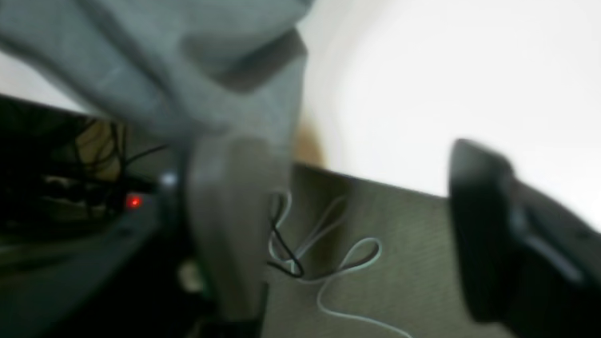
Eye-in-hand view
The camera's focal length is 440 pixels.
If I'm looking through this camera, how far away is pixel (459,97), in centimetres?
Approximately 17.8 cm
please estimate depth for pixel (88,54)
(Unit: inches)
Approximately 6.7 in
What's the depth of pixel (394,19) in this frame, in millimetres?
Approximately 184 mm
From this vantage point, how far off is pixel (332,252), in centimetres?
Approximately 88.3 cm
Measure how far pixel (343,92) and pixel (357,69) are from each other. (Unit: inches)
Approximately 0.4 in
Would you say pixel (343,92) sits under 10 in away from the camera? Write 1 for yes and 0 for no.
1
